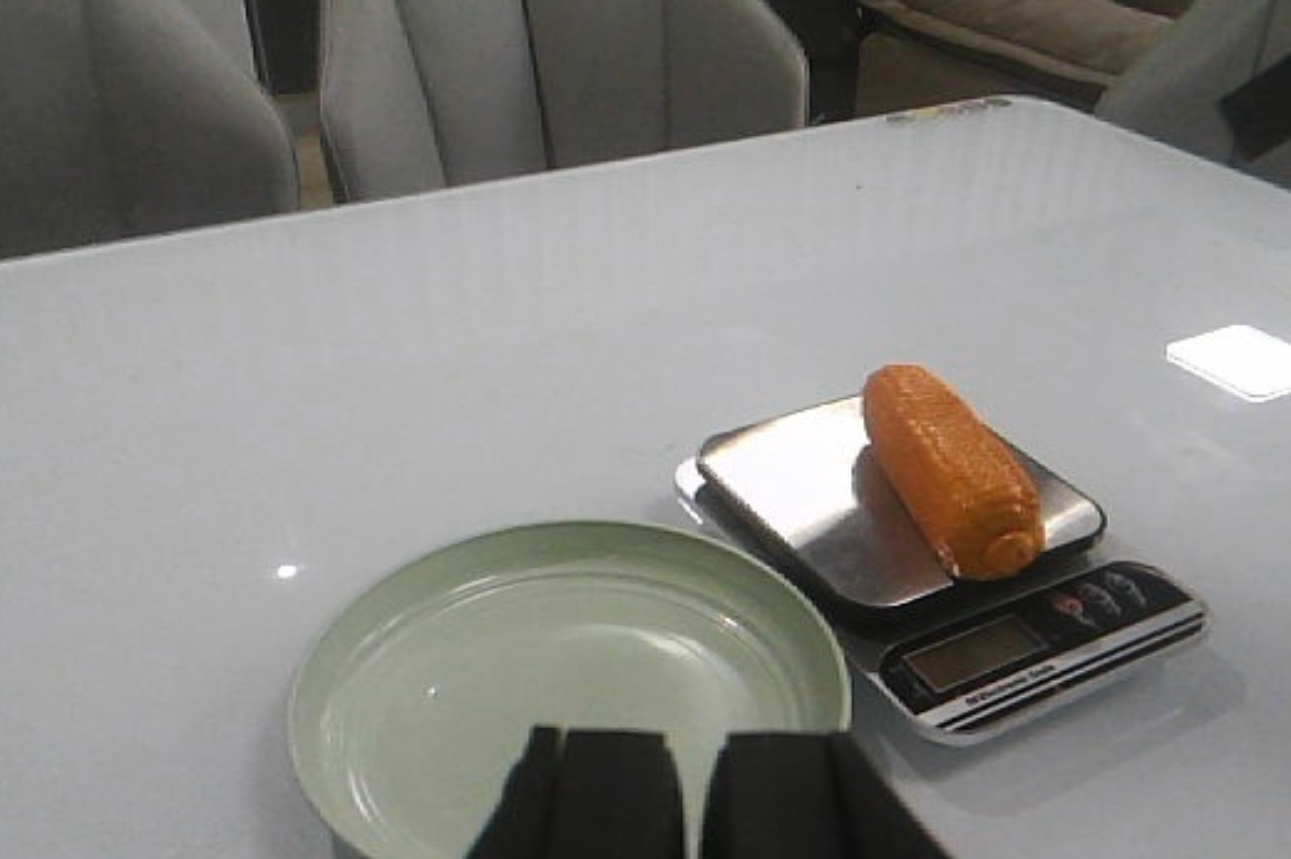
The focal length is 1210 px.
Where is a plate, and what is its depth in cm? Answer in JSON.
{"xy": [567, 621], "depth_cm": 49.5}
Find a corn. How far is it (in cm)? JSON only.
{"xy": [964, 490], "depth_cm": 45.8}
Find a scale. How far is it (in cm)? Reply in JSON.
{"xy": [976, 659], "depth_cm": 45.9}
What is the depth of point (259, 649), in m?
0.491
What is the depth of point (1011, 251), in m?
0.841
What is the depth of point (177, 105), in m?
0.995
